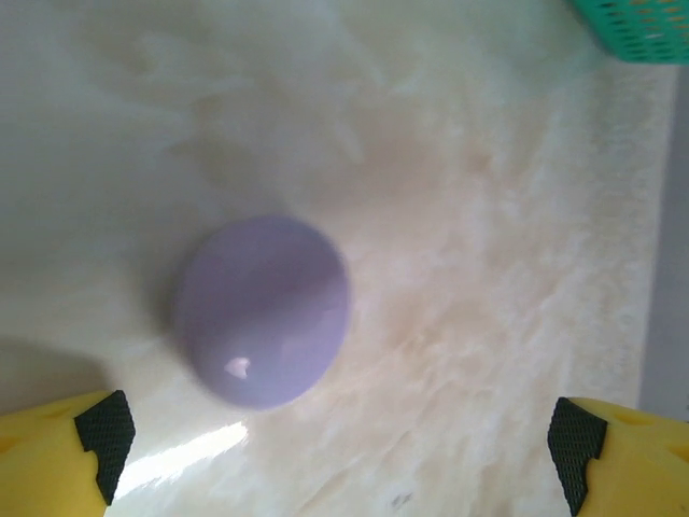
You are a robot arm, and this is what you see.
**up or down, end-effector frame, gripper line to the basket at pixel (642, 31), how far
Measure in inches. Return JSON. Count up as positive.**
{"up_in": 3.3}

**i need the depth for the pale purple charging case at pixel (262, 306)
Measure in inches. Return JSON.**
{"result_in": 3.9}

**Tell me the horizontal and vertical moves to align the end effector with the pale purple charging case. Measure in inches. Return JSON. Count right and up as positive.**
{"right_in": -0.7, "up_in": 0.7}

**What advance is still needed to bring the fingertips level with the basket, in inches? Return JSON.**
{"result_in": 8.1}

**side-to-side offset of the basket from fingertips
Measure in inches. Return JSON. Count right as positive.**
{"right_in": 6.8}

